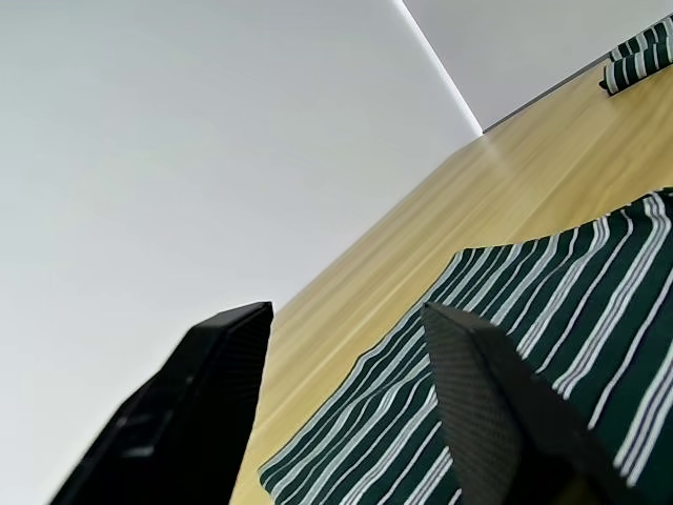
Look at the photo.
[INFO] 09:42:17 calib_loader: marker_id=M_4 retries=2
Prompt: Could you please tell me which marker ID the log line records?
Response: M_4

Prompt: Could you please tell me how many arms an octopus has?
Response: Eight arms

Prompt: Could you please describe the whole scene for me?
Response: A dark green cloth with white and grey stripes lies spread on a light wooden surface, and another piece of similar striped fabric is partly visible at the upper right. Plain pale walls or panels stand behind the surface, and the view is tilted. Two dark gripper fingers reach in from the bottom edge.

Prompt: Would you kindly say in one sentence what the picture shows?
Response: The picture shows a tilted view of two dark gripper fingers over a green striped cloth on a light wooden surface, with more striped fabric at the upper right and pale walls or panels behind.

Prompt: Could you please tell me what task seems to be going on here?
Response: The gripper seems to be handling or about to handle a striped cloth, possibly to fold it.

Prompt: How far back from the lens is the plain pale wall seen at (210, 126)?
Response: 0.648 meters

